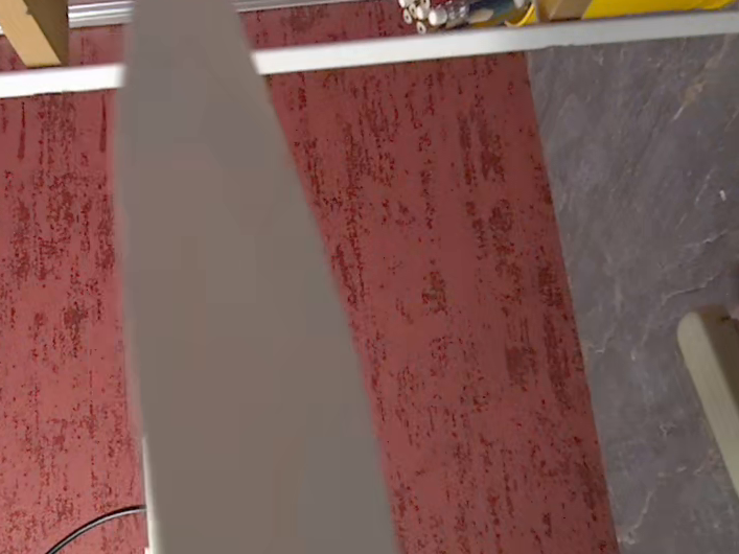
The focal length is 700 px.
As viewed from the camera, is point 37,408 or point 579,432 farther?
point 579,432

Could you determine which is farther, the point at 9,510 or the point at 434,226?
the point at 434,226

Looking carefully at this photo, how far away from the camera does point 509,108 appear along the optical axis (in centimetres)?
79.1

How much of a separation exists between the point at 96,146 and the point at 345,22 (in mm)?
303

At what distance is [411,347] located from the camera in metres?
0.708

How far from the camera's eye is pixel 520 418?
0.700 metres

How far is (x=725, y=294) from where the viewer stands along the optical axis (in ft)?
1.451

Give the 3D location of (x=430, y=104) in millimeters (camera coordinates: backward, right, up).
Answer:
(-783, 60, 173)

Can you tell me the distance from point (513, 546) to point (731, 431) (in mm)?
335

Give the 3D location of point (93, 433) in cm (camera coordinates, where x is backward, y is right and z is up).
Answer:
(-65.5, -27.2, -14.3)

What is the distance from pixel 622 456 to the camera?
0.590 metres

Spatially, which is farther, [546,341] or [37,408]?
[546,341]

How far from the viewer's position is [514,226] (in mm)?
754

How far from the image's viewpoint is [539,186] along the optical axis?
0.770 meters

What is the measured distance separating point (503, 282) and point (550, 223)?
81 mm

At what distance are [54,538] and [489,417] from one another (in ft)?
1.414

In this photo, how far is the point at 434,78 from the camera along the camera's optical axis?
792 millimetres
